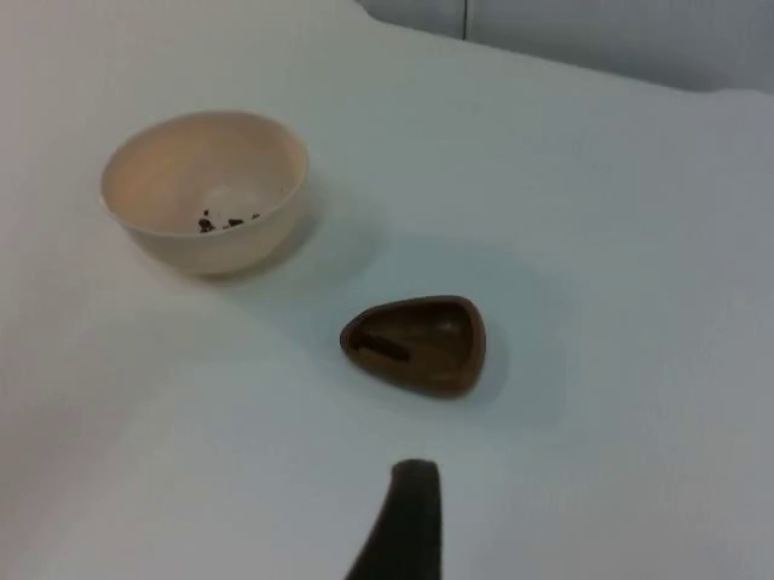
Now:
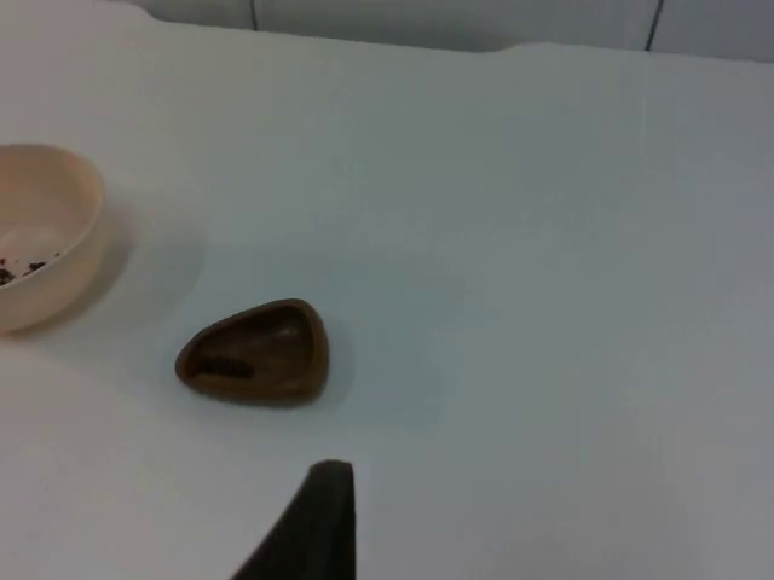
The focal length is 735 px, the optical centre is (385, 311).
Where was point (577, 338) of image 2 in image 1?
[742, 393]
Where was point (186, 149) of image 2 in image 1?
[382, 141]
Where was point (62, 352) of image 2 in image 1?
[244, 304]
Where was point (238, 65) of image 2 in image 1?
[443, 70]
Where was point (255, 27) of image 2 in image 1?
[464, 36]
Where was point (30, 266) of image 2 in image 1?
[230, 221]
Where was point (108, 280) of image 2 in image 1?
[293, 248]
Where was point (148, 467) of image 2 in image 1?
[301, 422]
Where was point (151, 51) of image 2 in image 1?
[365, 46]
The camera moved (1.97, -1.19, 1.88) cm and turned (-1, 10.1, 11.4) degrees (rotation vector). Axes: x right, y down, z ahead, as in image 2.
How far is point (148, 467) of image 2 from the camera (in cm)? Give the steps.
In image 1: (301, 422)
Lens distortion: small
With the camera's turn undone = (301, 422) rotated by (1, -10.1, -11.4) degrees = (190, 440)
Disparity in x = 190 - 148 = 42 px
Pixels from centre = 190 - 385 = -195 px
Depth = (focal length * move right - pixels from centre * move ahead) / disparity = (735 * 1.97 - (-195) * 1.88) / 42 = (1447.95 - (-366.6)) / 42 = 1814.55 / 42 = 43.2 cm
